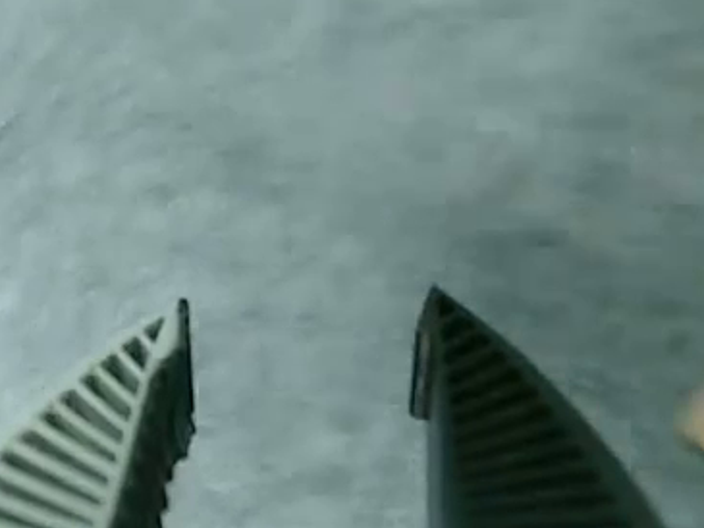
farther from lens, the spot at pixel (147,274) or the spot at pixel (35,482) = The spot at pixel (147,274).
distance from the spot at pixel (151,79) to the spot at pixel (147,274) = 47 millimetres.
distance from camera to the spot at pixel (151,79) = 204 millimetres.
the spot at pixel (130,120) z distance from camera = 204 millimetres.
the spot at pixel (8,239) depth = 203 millimetres.
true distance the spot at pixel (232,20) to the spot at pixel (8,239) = 75 millimetres.
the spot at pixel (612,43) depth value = 204 millimetres.
